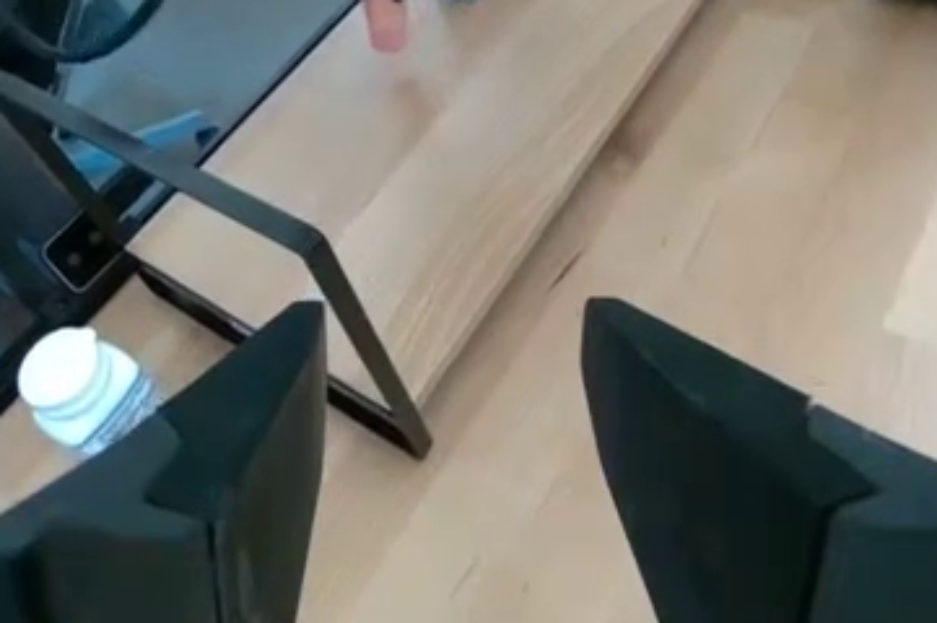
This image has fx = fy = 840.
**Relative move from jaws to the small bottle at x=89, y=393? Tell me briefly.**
14.8cm left, 16.4cm down and 23.2cm forward to reach the small bottle at x=89, y=393.

